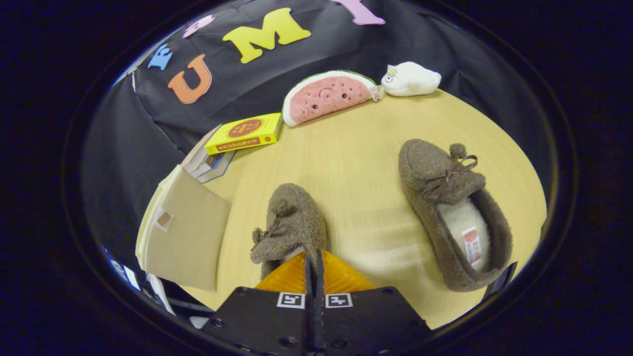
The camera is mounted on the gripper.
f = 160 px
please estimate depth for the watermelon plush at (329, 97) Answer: Depth: 38.8 cm.
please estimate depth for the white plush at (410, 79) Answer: Depth: 30.0 cm.
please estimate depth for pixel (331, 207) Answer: Depth: 24.4 cm.
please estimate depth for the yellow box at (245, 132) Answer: Depth: 46.6 cm.
